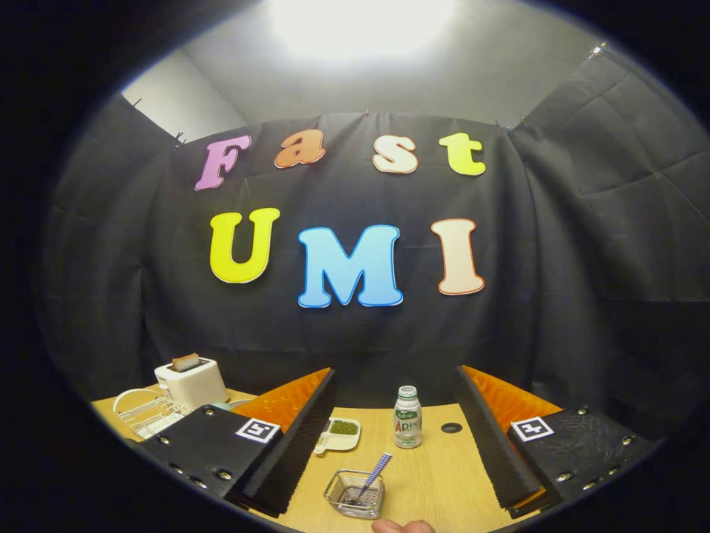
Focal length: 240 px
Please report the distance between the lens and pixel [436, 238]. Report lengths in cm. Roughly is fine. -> 78 cm
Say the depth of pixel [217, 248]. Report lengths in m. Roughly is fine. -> 0.82 m
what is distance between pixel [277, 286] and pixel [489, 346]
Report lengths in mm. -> 758 mm
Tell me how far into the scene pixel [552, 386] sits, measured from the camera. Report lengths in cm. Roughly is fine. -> 50 cm
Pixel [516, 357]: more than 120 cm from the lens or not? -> no
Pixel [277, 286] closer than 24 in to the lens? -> no
